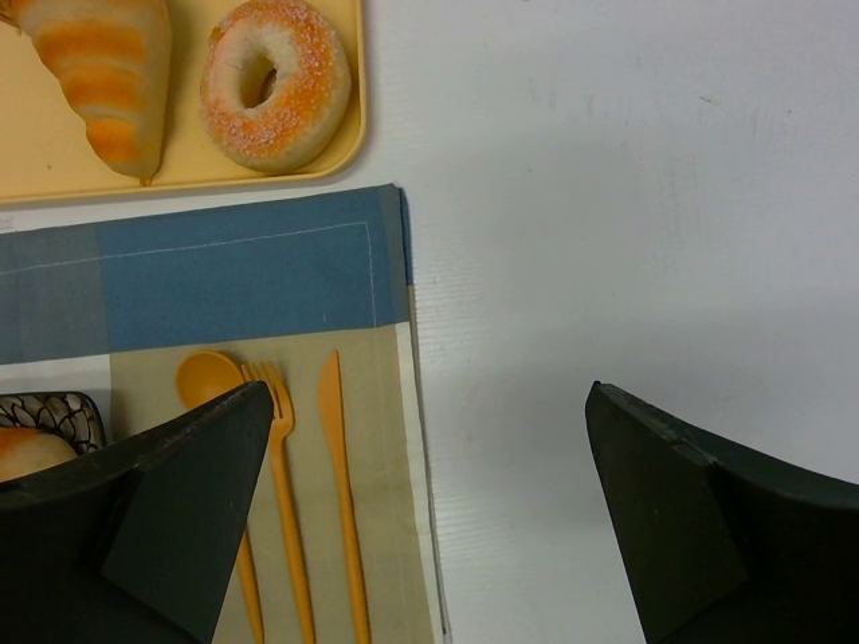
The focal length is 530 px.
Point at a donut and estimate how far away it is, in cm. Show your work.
Position in the image: (275, 86)
Endpoints: (201, 86), (350, 86)
Size in the image = 350 - 201 = 149 px
Actual size ≈ 8.2 cm
Distance from the camera = focal length · actual size / size in the image = 530 · 8.2 / 149 = 29.2 cm
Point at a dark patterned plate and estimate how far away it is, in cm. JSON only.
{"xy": [67, 415], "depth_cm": 29.7}
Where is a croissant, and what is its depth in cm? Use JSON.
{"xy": [105, 47], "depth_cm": 27.6}
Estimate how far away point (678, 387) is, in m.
0.297
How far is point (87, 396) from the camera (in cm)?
29.1
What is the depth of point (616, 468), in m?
0.123
